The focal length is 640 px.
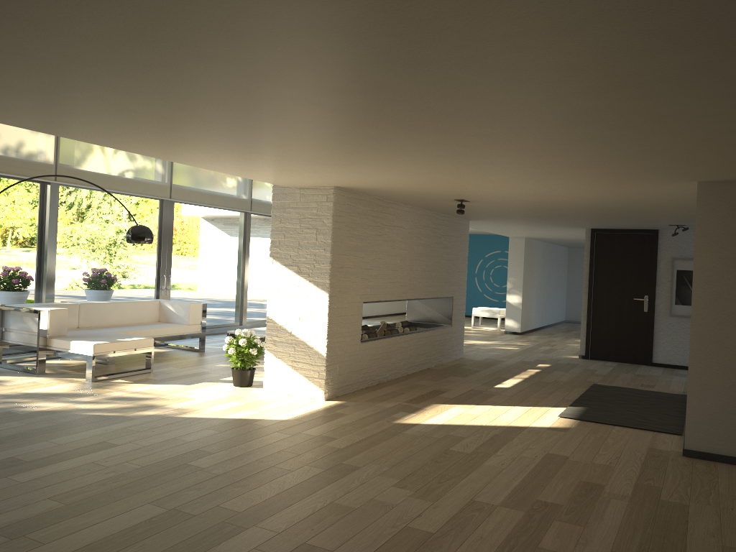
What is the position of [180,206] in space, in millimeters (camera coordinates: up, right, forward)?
(929, -2854, 9678)

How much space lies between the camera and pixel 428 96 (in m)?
2.61

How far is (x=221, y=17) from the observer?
73.3 inches

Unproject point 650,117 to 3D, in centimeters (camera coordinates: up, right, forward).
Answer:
(66, 123, 278)

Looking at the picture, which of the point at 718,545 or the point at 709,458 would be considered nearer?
the point at 718,545

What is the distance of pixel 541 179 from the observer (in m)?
4.76

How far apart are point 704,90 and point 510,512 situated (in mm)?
2209

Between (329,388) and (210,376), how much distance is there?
1548 millimetres

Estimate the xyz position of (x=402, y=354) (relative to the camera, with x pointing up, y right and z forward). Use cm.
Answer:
(-99, 40, 725)

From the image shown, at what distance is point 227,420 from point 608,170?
10.9 feet

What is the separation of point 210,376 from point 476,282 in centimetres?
1102

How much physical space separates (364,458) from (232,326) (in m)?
7.06

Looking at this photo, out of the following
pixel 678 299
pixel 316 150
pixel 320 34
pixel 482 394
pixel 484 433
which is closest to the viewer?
pixel 320 34

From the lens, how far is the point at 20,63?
242 cm

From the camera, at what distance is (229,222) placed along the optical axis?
35.1 feet

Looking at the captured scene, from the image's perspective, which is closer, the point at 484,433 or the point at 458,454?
the point at 458,454

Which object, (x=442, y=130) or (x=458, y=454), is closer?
(x=442, y=130)

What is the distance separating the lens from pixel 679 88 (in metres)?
2.34

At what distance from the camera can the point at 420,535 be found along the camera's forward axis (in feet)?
9.76

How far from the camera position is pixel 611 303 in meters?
9.39

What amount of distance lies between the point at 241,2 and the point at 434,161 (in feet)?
8.41

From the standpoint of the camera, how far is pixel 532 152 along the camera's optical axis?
12.2ft

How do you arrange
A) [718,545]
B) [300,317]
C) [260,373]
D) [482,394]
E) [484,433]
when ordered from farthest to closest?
[260,373]
[482,394]
[300,317]
[484,433]
[718,545]
